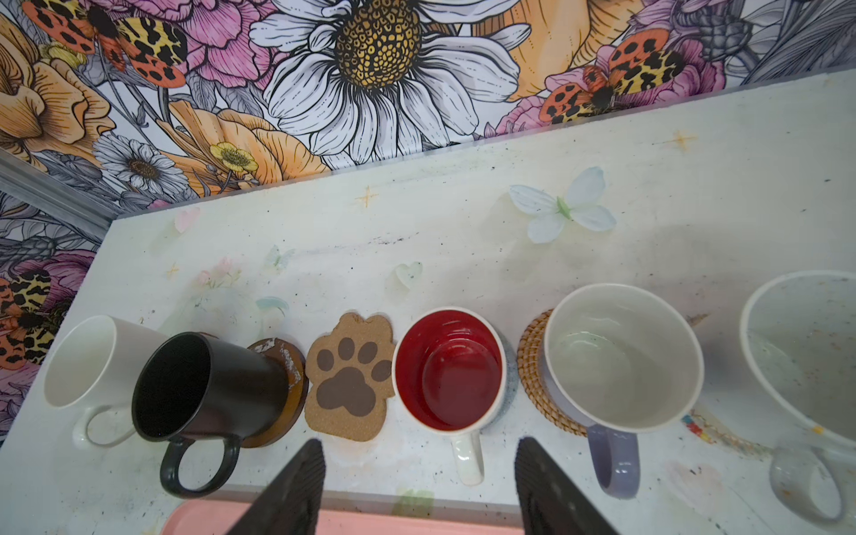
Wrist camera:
How far from the tips of my gripper is the red-lined mug at <447, 370> in meters?

0.20 m

